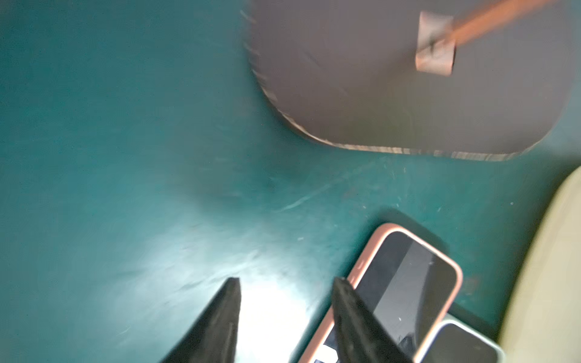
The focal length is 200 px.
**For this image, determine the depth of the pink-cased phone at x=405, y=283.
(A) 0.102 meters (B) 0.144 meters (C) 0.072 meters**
(B) 0.144 meters

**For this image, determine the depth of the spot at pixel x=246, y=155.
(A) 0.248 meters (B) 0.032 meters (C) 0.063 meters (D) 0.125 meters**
(D) 0.125 meters

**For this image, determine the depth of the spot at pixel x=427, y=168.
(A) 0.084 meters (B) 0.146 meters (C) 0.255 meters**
(B) 0.146 meters

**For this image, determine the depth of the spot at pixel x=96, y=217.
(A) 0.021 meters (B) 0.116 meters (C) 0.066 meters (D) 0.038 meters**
(B) 0.116 meters

